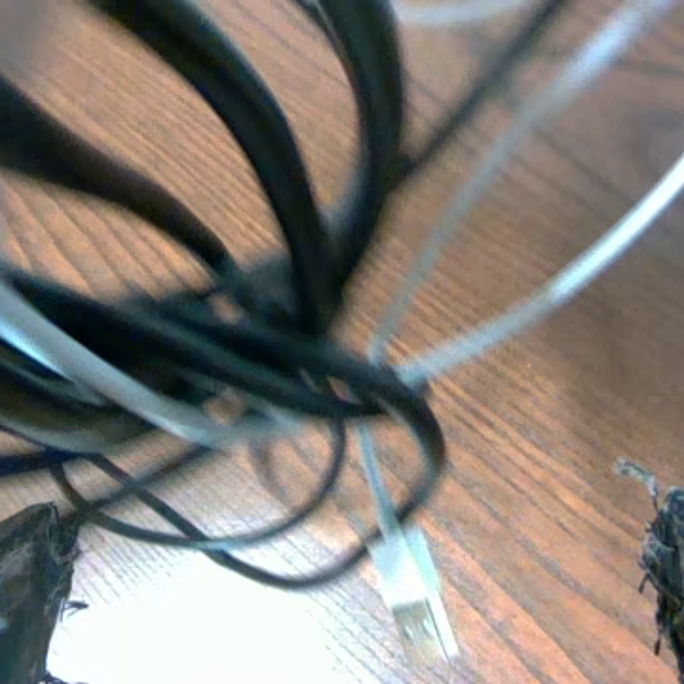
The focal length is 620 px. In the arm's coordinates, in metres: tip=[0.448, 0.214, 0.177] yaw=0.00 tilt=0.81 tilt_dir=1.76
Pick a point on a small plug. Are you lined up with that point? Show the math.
Small plug: pixel (399, 553)
Going straight down, the gripper lands at: (423, 572)
Gap right in the picture ~ -0.010 m
Gap up in the picture ~ 0.007 m
Picture right, in the arm's axes = (cos(yaw), sin(yaw)) = (cos(0.00), sin(0.00)) = (1.000, 0.000)
Picture up, in the arm's axes = (-sin(yaw), cos(yaw)) = (0.000, 1.000)
Move = gap right * picture right + gap up * picture up = -0.010 * (1.000, 0.000) + 0.007 * (0.000, 1.000) = (-0.010, 0.007) m
Goal = tip + move = (0.448, 0.214) + (-0.010, 0.007) = (0.438, 0.221) m
Length of the move = sqrt((-0.010)**2 + 0.007**2) = 0.012 m
Lined up (within 0.02 m)? 0.012 < 0.02, so yes
